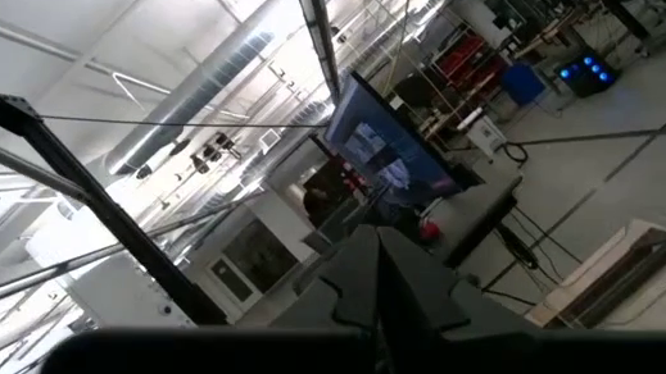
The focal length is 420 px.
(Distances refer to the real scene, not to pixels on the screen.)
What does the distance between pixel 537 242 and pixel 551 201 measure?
533 millimetres

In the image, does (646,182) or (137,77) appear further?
(137,77)

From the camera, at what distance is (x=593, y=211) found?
2.789m

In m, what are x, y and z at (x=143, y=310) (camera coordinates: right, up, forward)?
(-1.921, -1.249, 4.271)

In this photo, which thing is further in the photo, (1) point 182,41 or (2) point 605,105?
(2) point 605,105

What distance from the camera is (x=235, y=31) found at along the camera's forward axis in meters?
3.660

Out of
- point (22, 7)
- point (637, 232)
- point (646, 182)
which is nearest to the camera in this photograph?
point (637, 232)

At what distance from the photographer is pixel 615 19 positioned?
191.70 inches

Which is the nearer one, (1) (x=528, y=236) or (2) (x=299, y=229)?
(1) (x=528, y=236)

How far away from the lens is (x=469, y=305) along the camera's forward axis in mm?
65

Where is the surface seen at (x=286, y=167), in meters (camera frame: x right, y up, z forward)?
(-0.609, 0.264, 5.509)

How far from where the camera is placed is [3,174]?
126.94 inches

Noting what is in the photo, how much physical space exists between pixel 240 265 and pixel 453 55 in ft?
12.789

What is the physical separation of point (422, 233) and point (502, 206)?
291mm

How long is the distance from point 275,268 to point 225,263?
0.610 meters

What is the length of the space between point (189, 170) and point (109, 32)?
242.6 centimetres

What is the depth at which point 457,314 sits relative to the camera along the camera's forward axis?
0.063 meters

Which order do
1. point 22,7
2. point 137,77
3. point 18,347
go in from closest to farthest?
point 22,7 → point 137,77 → point 18,347

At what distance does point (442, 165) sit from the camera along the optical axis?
1.089 m

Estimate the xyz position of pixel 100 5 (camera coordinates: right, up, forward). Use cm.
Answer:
(-153.0, 119.5, 270.4)

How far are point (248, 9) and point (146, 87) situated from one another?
3.927ft

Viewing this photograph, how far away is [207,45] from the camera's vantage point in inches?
154.68

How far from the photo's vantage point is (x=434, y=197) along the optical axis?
49.94 inches
